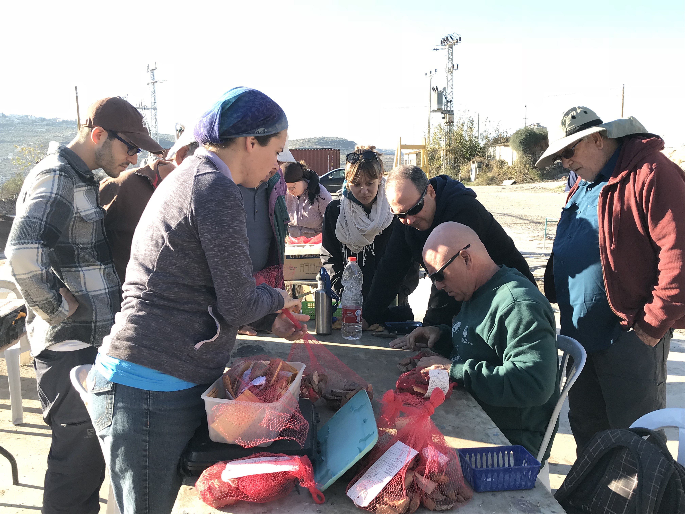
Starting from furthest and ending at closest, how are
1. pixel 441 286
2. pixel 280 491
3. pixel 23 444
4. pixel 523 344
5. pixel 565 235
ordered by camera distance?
pixel 23 444 → pixel 565 235 → pixel 441 286 → pixel 523 344 → pixel 280 491

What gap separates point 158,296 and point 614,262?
2.12 m

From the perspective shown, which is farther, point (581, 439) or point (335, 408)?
point (581, 439)

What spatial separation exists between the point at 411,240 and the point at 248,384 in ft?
5.90

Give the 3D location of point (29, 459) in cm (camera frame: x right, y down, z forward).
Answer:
(-225, 145, 340)

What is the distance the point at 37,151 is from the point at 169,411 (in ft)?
60.8

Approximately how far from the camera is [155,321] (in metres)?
1.37

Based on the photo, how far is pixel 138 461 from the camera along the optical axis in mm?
1408

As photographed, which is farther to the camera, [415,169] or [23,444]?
[23,444]

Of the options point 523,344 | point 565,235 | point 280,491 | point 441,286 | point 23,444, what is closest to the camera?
point 280,491

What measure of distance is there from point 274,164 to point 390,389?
38.5 inches

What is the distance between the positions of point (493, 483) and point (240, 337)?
1.76m

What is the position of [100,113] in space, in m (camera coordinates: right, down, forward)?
(-1.16, -0.68, 2.27)

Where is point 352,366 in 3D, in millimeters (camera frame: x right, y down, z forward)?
(52, 546, 2367)

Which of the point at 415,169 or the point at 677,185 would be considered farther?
the point at 415,169

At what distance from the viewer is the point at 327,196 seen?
5480mm

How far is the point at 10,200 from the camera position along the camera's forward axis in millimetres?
14234

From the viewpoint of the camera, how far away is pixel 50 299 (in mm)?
2051

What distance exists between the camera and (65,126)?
5116 cm

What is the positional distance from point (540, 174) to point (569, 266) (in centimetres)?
2840

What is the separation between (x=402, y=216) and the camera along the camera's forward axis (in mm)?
2926

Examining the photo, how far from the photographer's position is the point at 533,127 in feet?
102

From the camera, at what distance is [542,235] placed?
11852 millimetres
